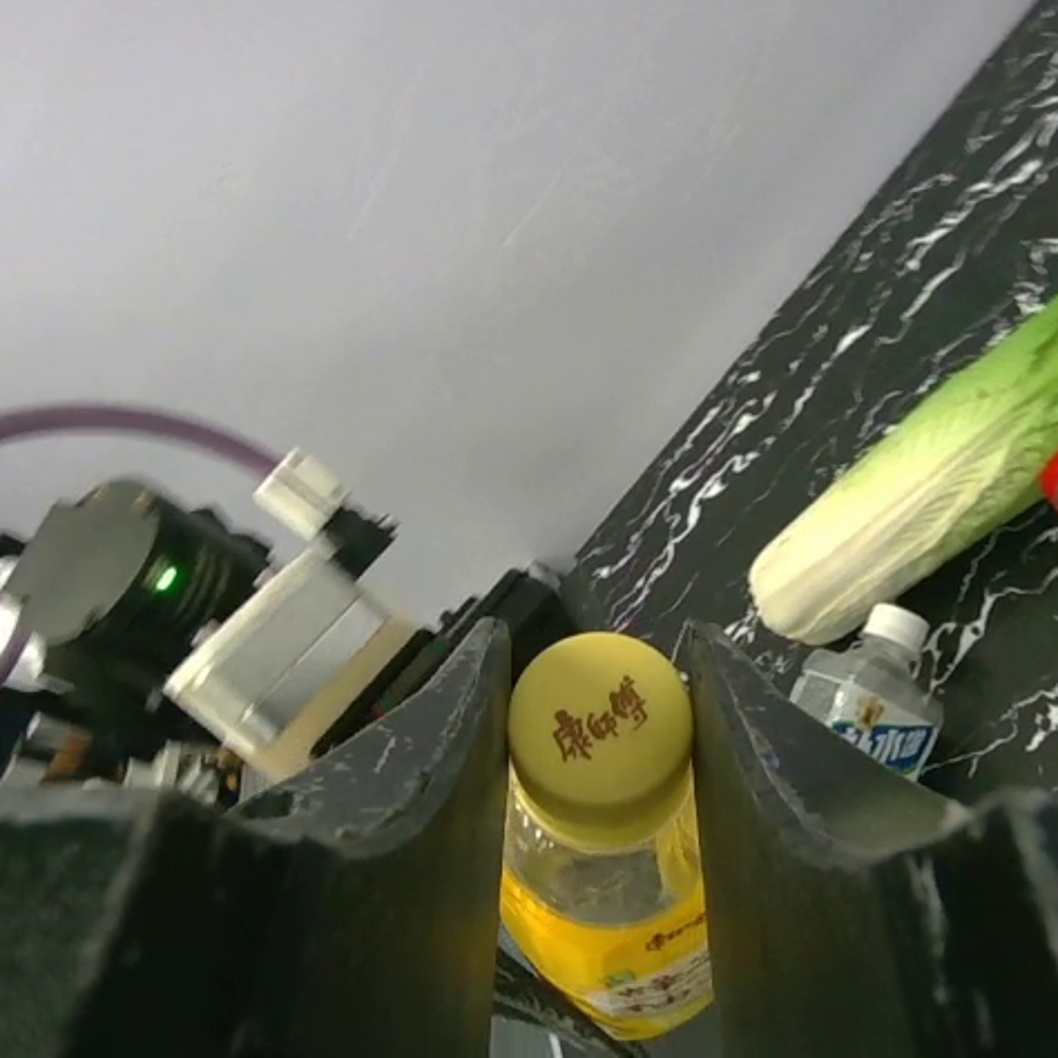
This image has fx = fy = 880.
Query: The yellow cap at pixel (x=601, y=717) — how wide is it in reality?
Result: 2.6 cm, roughly.
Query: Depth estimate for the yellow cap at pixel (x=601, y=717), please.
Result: 12.6 cm from the camera.
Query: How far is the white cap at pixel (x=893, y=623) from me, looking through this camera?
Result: Estimated at 45.5 cm.
